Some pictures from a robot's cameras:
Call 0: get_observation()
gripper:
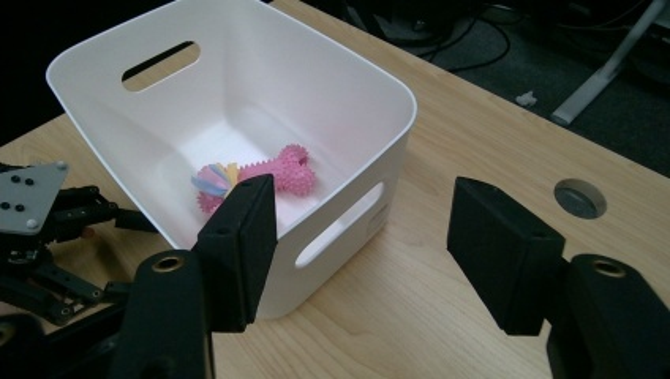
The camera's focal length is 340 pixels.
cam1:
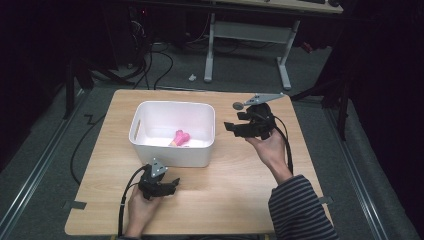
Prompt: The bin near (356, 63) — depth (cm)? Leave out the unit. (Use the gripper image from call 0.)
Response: 26.2

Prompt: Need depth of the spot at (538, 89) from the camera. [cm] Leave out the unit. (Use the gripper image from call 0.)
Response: 137.0

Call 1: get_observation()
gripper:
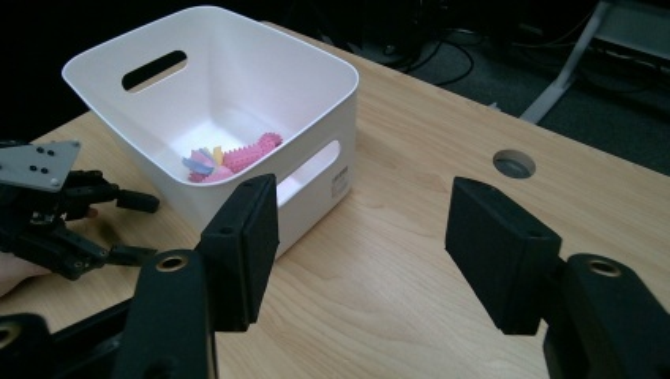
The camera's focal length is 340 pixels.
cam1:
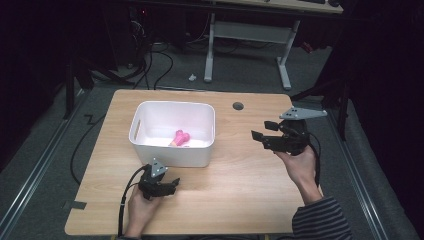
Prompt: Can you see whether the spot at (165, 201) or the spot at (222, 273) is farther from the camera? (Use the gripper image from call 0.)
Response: spot at (165, 201)

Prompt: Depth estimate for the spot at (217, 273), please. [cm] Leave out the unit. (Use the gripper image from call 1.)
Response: 7.0

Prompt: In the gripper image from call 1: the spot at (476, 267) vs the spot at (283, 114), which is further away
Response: spot at (283, 114)

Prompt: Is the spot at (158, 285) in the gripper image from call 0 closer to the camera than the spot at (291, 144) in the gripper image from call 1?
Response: yes

